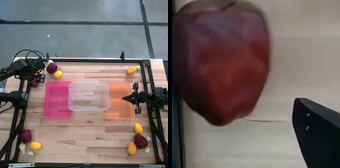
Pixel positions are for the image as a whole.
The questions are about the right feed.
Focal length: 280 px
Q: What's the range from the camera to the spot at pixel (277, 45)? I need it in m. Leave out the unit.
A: 0.205
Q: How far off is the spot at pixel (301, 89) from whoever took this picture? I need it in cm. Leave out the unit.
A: 21.1
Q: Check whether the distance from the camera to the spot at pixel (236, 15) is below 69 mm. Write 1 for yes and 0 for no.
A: 0
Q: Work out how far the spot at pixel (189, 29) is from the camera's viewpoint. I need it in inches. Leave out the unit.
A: 6.5
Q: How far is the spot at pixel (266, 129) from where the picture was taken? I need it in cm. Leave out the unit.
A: 21.7
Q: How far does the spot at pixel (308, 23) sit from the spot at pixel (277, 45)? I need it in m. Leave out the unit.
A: 0.026
